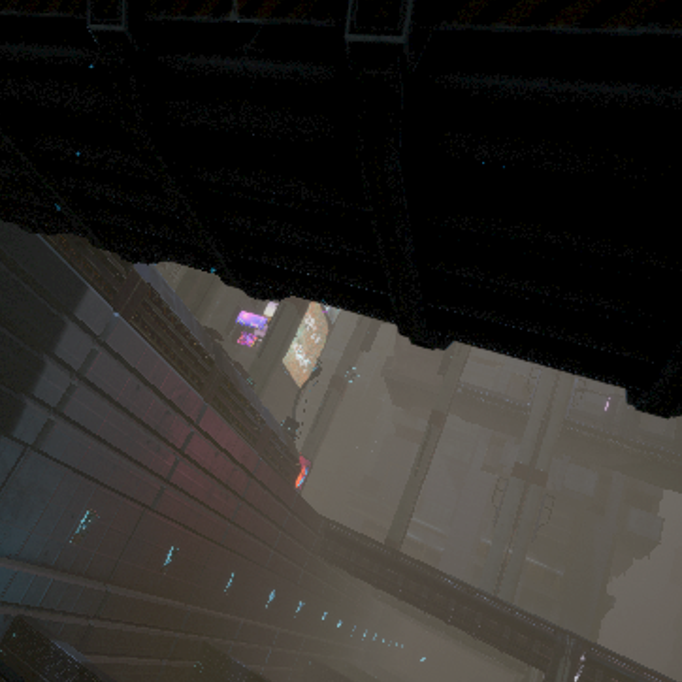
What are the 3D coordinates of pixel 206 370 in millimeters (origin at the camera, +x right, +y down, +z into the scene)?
(-4617, 911, 19810)

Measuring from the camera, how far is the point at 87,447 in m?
14.4

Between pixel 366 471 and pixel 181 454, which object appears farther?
pixel 366 471

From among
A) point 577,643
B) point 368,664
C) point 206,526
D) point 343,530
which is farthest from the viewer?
point 368,664

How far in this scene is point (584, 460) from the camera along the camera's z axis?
52.4 meters

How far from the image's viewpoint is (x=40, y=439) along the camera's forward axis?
42.3ft

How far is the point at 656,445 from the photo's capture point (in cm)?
4761

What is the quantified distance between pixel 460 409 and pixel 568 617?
18330 millimetres

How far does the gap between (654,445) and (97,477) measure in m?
42.8

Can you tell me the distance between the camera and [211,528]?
72.9 ft

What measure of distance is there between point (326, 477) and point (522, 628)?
1719 inches

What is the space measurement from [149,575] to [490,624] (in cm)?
1974

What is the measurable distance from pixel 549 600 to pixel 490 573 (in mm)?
14877

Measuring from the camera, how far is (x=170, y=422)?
693 inches

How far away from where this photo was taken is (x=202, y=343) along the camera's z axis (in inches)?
759

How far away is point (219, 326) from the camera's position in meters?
38.1

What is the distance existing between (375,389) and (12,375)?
68528 millimetres

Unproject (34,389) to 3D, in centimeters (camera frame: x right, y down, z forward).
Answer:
(-663, 102, 1222)

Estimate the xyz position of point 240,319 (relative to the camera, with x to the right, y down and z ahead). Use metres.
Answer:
(-7.00, -1.58, 39.81)

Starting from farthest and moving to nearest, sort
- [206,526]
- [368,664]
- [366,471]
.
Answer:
[366,471] > [368,664] > [206,526]

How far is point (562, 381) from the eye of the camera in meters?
48.4

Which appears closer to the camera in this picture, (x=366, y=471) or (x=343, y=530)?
(x=343, y=530)

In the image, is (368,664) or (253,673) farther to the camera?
(368,664)
